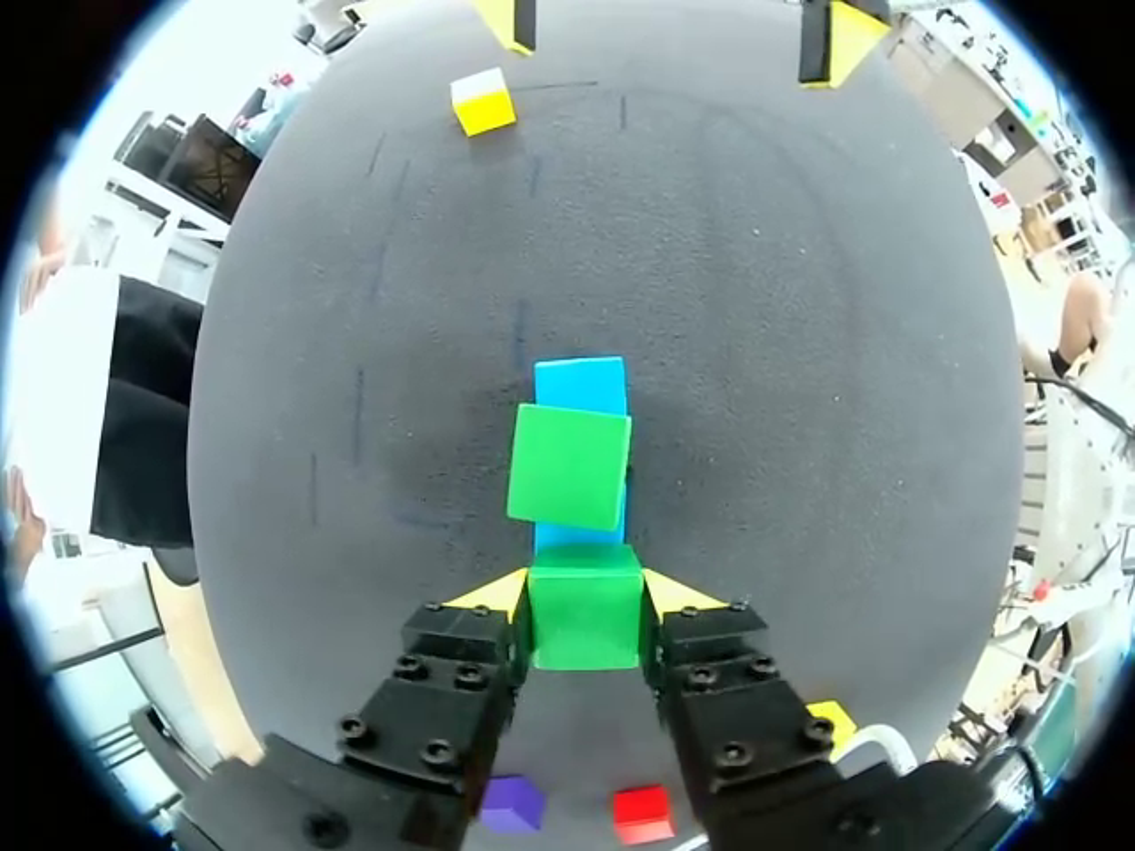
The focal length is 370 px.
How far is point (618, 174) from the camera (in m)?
0.16
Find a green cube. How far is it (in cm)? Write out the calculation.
Pixel: (570, 452)
Opposite edges: (512, 460), (625, 475)
Span in the image = sqrt((625 - 512)^2 + (475 - 460)^2) = 114 px
Actual span: about 3.0 cm
Distance = focal length * actual span / span in the image = 370 * 3.0 / 114 = 9.7 cm
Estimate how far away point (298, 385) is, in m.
0.17
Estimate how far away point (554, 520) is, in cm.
9.7
